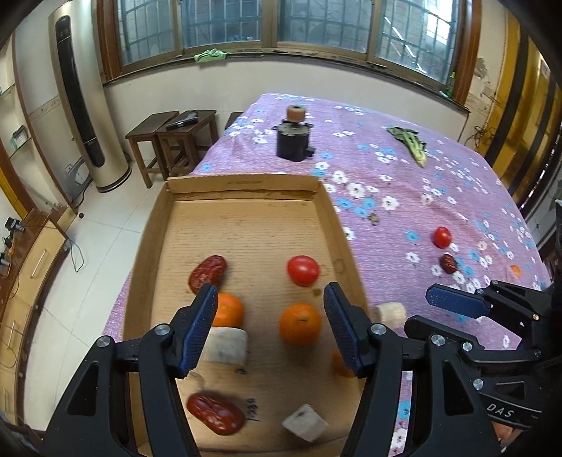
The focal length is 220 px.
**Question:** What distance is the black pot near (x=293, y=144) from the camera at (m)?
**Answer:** Approximately 0.338 metres

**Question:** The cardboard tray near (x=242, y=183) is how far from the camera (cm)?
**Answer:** Approximately 26.7 centimetres

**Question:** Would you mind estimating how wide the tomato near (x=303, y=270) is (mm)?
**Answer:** Approximately 33 millimetres

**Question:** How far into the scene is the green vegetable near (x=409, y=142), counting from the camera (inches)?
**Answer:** Approximately 16.7 inches

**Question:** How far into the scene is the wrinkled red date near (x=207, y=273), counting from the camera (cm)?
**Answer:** Approximately 18.7 centimetres

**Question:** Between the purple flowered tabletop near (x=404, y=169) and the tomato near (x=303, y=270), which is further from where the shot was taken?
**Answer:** The purple flowered tabletop

